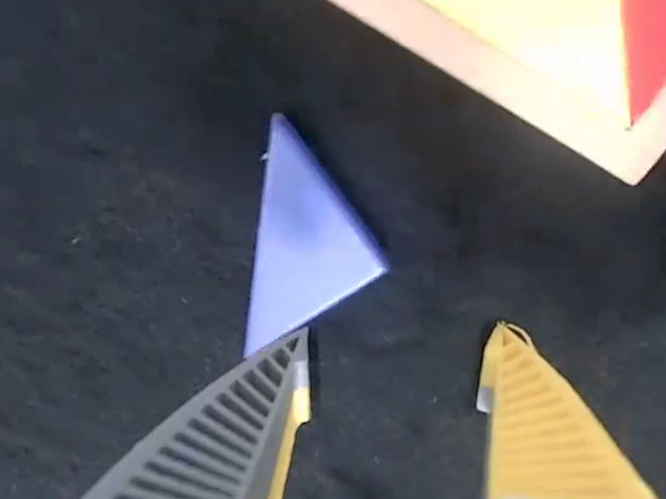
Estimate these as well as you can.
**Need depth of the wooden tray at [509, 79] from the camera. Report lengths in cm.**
13.2 cm

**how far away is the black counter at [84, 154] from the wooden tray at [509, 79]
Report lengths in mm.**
108 mm

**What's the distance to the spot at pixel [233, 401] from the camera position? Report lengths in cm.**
10.0 cm

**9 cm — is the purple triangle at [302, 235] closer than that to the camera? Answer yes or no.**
no

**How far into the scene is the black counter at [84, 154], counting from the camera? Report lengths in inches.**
5.9 in

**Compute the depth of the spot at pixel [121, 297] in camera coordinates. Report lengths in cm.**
16.3 cm

